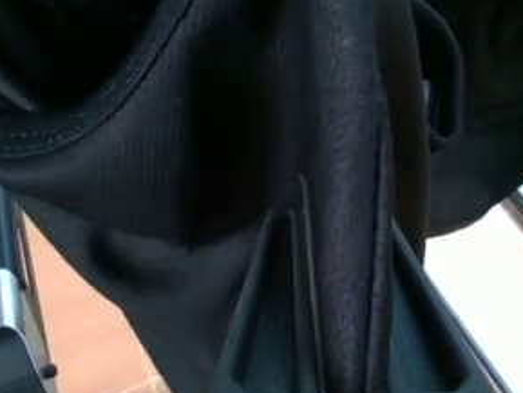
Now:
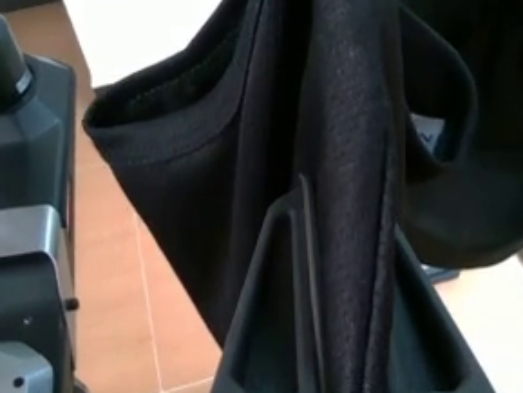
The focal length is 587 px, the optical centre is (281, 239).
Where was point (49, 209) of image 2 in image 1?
[3, 273]
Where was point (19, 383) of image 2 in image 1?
out of view
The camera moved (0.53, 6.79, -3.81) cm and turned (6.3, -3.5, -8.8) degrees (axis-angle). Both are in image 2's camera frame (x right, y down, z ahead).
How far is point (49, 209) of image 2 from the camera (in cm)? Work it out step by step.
In image 1: (3, 273)
Lens distortion: small
With the camera's turn undone = (3, 273) rotated by (-6.3, 3.5, 8.8) degrees = (37, 297)
Parallax in y = 297 - 209 = 88 px
Pixels from centre = 297 - 239 = 58 px
Depth = (focal length * move down - pixels from centre * move ahead) / parallax = (587 * 6.79 - 58 * (-3.81)) / 88 = (3985.73 - (-220.98)) / 88 = 4206.71 / 88 = 47.8 cm
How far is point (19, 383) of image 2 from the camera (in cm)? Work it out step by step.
In image 1: out of view, so can't triangulate
Depth ≈ 39.6 cm
